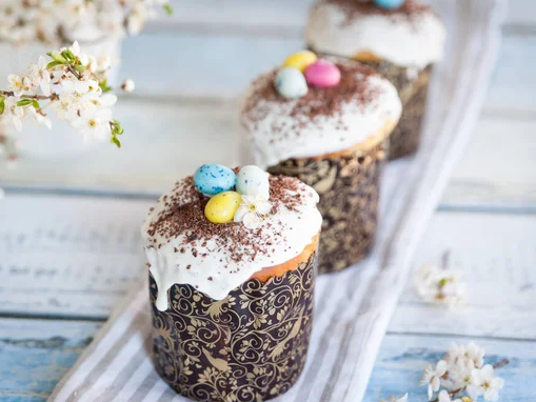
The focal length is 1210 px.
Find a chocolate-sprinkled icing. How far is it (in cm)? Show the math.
Location: (224, 242)
Opposite edges: (146, 255), (319, 217)
Apparent size = sqrt((319 - 146)^2 + (255 - 217)^2) = 177 px
Physical size: about 7.8 cm
Distance = focal length * physical size / apparent size = 1210 * 7.8 / 177 = 53.3 cm
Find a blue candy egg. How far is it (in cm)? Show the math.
Location: (214, 179)
Opposite edges: (194, 180), (235, 178)
Apparent size = sqrt((235 - 194)^2 + (180 - 178)^2) = 41 px
Physical size: about 1.9 cm
Distance = focal length * physical size / apparent size = 1210 * 1.9 / 41 = 56.1 cm
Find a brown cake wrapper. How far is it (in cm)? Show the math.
Location: (236, 338)
Opposite edges: (154, 363), (310, 315)
Apparent size = sqrt((310 - 154)^2 + (363 - 315)^2) = 163 px
Physical size: about 7.4 cm
Distance = focal length * physical size / apparent size = 1210 * 7.4 / 163 = 54.9 cm
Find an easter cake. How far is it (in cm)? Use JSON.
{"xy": [233, 283], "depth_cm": 52.4}
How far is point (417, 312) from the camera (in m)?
0.62
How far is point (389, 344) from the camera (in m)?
0.60
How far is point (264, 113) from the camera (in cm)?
63.0
